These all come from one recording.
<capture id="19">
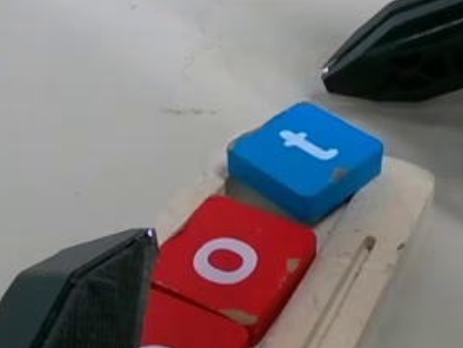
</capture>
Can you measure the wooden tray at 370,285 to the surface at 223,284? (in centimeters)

3.6 cm

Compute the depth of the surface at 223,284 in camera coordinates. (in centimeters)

15.2 cm

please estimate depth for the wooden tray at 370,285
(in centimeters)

15.8 cm

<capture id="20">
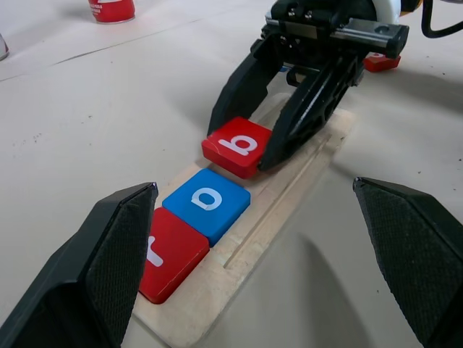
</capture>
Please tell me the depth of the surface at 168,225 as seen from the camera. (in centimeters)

12.8 cm

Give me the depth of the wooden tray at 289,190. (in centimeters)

15.1 cm

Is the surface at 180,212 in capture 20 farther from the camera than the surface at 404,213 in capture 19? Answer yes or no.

no

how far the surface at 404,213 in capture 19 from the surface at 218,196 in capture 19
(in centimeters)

5.1 cm

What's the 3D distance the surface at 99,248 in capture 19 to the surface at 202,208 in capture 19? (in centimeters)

8.2 cm

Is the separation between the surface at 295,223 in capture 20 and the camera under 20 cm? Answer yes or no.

yes

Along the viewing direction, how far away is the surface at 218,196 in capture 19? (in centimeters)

18.0 cm

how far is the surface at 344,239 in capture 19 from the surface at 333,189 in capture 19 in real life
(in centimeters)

1.3 cm

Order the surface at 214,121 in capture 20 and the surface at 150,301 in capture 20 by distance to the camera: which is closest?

the surface at 150,301 in capture 20

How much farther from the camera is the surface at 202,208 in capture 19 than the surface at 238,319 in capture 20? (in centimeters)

6.5 cm

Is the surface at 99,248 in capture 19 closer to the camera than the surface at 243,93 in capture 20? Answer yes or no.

yes

